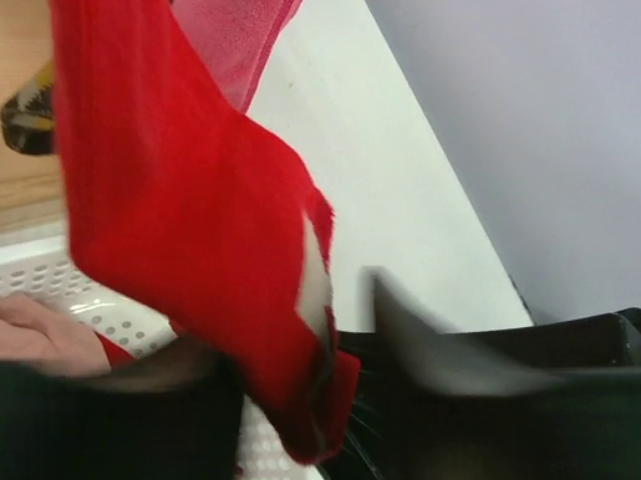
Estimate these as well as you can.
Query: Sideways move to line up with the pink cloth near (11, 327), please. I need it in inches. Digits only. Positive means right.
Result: -6.6
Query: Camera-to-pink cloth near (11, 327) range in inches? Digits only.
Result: 10.7
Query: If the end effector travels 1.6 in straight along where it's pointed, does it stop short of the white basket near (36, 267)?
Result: Yes.
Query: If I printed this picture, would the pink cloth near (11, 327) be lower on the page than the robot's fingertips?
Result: Yes.
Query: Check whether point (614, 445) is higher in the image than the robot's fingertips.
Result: No.
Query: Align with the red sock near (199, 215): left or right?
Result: left
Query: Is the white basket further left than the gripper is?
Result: Yes.
